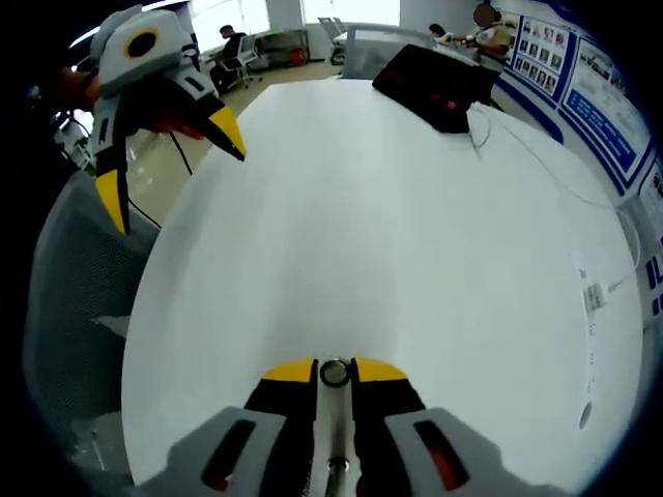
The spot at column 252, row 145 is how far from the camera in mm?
271
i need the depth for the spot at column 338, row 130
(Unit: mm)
275
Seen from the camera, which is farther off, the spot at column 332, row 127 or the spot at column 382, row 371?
spot at column 332, row 127
